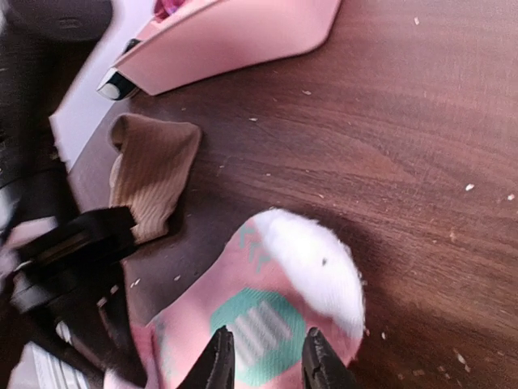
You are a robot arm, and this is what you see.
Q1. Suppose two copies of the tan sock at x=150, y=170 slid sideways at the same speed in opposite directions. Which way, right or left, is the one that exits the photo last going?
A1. Right.

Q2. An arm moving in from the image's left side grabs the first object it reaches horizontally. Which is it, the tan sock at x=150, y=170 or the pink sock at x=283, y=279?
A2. The tan sock.

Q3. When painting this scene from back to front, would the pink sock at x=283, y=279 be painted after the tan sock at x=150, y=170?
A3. Yes.

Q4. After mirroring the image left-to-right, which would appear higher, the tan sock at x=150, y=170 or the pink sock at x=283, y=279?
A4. The tan sock.

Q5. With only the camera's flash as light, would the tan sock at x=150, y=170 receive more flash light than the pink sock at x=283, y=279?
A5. No.

